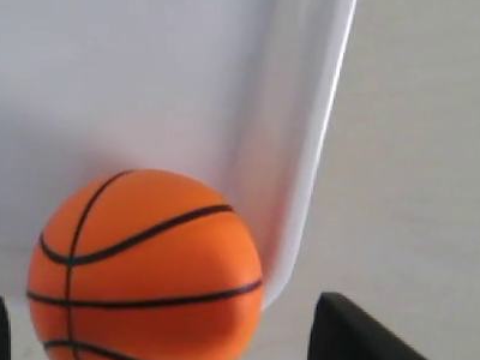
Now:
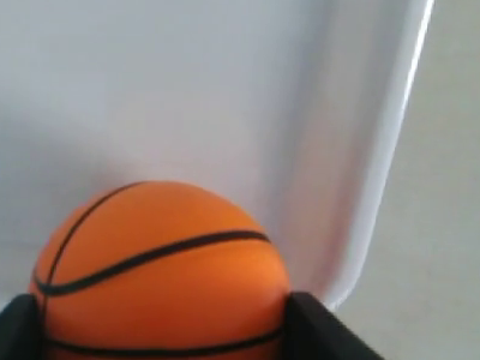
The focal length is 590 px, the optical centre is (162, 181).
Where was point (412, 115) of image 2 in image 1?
[333, 141]
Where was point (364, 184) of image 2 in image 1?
[294, 198]
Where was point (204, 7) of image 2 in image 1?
[162, 44]
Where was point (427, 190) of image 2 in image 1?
[347, 206]
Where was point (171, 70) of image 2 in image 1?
[132, 95]
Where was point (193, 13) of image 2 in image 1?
[153, 48]
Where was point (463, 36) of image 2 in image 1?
[373, 77]
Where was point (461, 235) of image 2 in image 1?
[376, 247]
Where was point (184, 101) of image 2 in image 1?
[143, 122]
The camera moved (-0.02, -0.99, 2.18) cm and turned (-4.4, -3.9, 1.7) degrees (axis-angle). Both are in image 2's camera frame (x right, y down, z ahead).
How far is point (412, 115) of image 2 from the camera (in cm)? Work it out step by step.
Match in image 1: (333, 141)
Lens distortion: small
With the camera's turn undone = (333, 141) rotated by (4.4, 3.9, -1.7) degrees = (377, 88)
Shift in x = 377 - 412 = -35 px
Pixels from centre = 377 - 162 = 215 px
Depth = (focal length · move right - pixels from centre · move ahead) / shift = (590 · (-0.02) - 215 · 2.18) / (-35) = (-11.8 - 468.7) / (-35) = -480.5 / (-35) = 13.7 cm
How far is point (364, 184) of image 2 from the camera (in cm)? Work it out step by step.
Match in image 1: (294, 198)
Lens distortion: small
With the camera's turn undone = (294, 198) rotated by (4.4, 3.9, -1.7) degrees = (337, 148)
Shift in y = 148 - 184 = -36 px
Pixels from centre = 148 - 181 = -33 px
Depth = (focal length · move down - pixels from centre · move ahead) / shift = (590 · (-0.99) - (-33) · 2.18) / (-36) = (-584.1 - (-71.94)) / (-36) = -512.16 / (-36) = 14.2 cm
